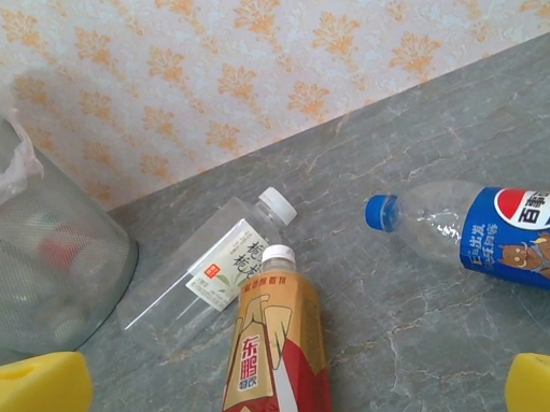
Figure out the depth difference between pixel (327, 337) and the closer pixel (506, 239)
0.086 m more distance.
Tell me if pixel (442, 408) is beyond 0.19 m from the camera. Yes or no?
yes
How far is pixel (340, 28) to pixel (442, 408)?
Roughly 0.399 m.
